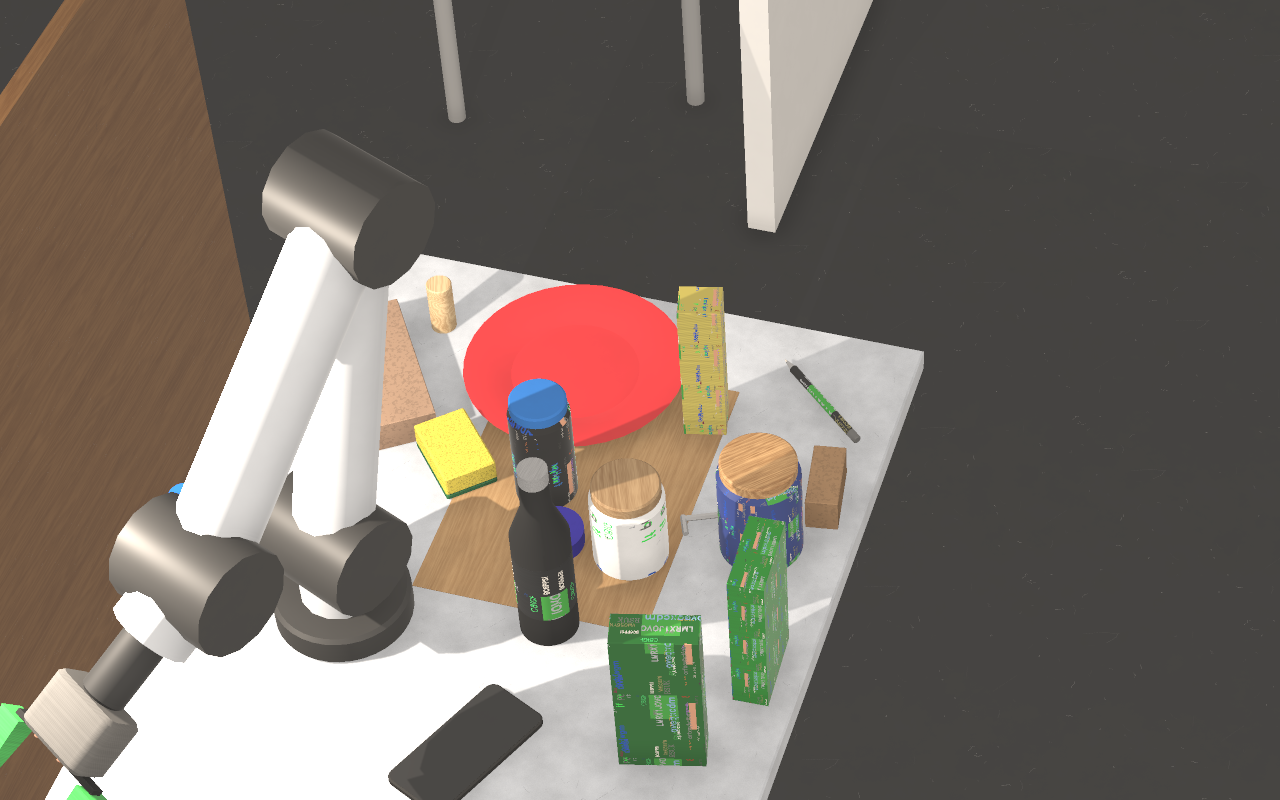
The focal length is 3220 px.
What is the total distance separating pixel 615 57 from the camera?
204.22 inches

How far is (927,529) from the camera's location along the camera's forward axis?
175.99 inches

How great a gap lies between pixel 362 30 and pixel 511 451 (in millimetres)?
2112

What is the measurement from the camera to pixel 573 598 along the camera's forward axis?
3.176 metres

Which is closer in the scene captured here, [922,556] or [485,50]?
[922,556]

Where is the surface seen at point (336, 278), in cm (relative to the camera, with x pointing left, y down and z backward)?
(27.3, -10.9, -289.4)

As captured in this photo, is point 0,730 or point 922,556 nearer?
point 0,730

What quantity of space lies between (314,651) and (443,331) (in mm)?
463

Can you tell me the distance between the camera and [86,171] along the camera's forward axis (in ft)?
10.783

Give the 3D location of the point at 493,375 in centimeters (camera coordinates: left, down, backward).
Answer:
(15.7, -2.6, -344.7)

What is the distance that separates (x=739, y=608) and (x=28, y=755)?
863 millimetres

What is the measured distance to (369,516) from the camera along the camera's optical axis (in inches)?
122.97

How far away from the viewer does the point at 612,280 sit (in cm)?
483.9

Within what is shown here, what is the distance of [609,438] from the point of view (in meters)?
3.368

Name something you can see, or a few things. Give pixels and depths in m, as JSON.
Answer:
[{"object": "cylinder", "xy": [441, 304], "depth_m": 3.474}]

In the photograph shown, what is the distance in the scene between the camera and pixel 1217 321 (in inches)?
185.57

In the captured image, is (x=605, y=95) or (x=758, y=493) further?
(x=605, y=95)

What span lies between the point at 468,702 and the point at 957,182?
2.012 metres
